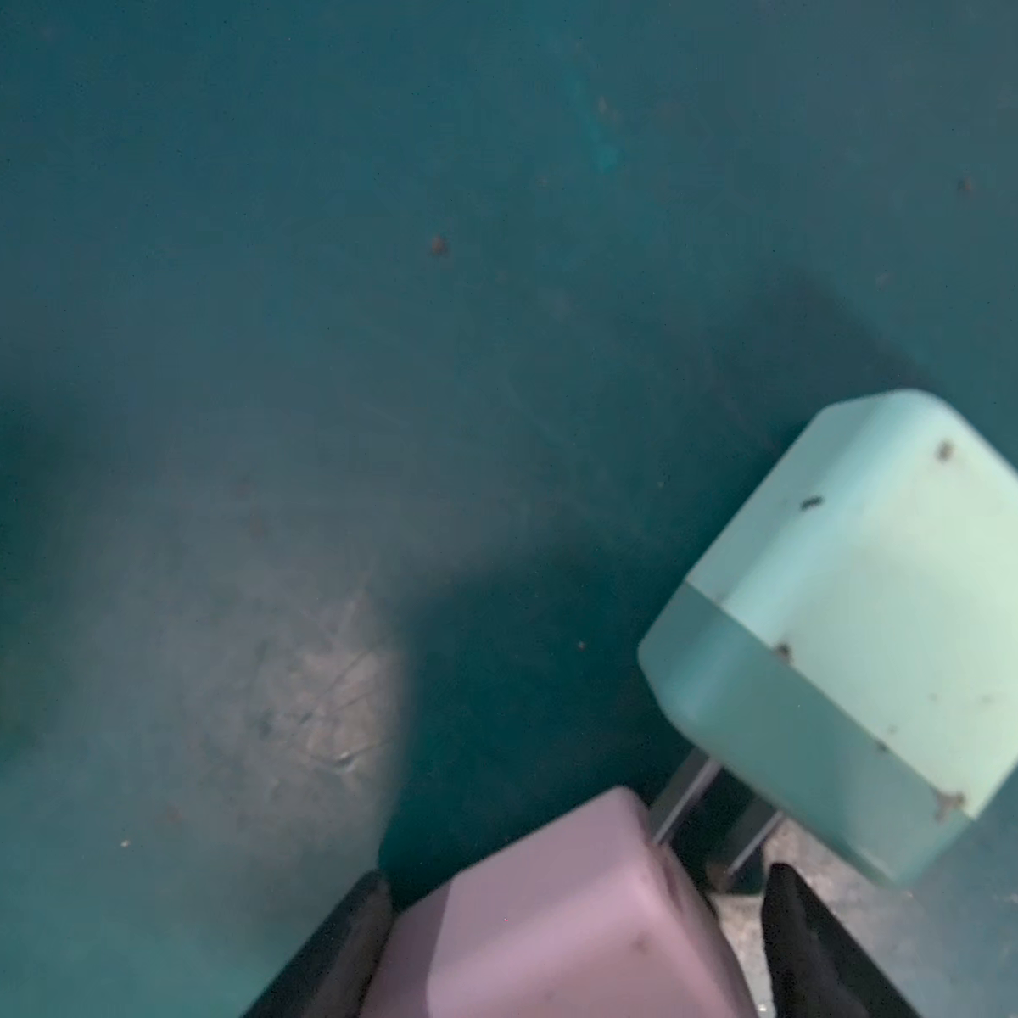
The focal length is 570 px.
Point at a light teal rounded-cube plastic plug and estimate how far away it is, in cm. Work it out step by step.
Pixel: (897, 612)
Edge pixels: (756, 790), (1014, 470)
Span in pixels = sqrt((1014 - 756)^2 + (790 - 470)^2) = 411 px
Physical span ≈ 4.5 cm
Depth = focal length * physical span / span in pixels = 570 * 4.5 / 411 = 6.2 cm
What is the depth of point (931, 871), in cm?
9.9
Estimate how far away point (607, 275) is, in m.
0.080
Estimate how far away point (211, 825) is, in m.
0.093
